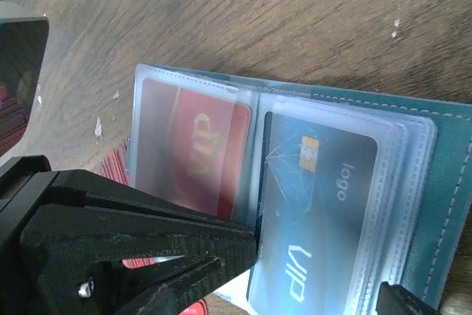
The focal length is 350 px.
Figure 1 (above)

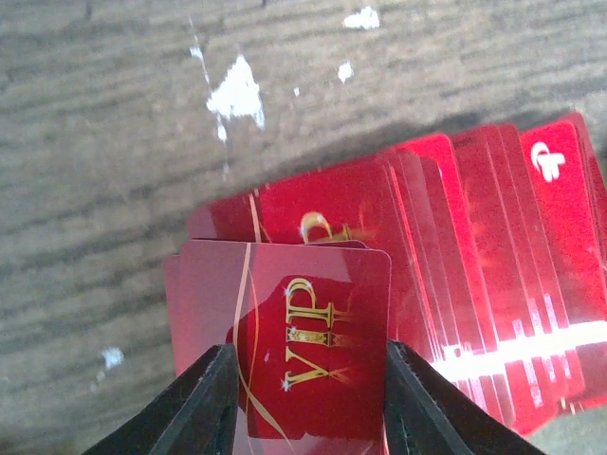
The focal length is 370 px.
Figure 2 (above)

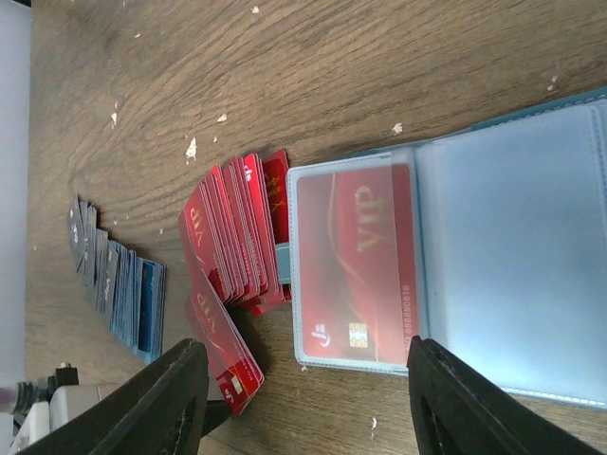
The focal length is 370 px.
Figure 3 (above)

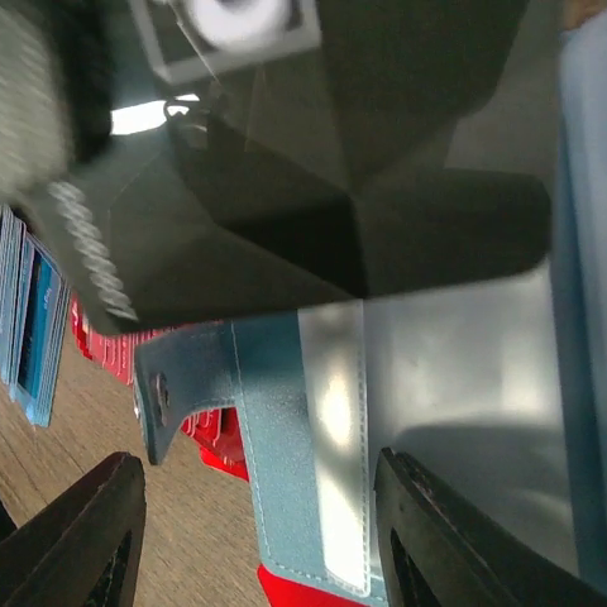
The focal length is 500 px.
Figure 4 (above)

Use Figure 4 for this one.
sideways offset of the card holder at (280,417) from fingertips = right 0.5 cm
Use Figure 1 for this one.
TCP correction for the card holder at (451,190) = right 4.5 cm and up 3.2 cm
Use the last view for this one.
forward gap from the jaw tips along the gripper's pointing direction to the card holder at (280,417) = 1.9 cm
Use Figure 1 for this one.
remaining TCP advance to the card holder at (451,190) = 0.9 cm
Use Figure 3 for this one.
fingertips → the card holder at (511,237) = 8.6 cm
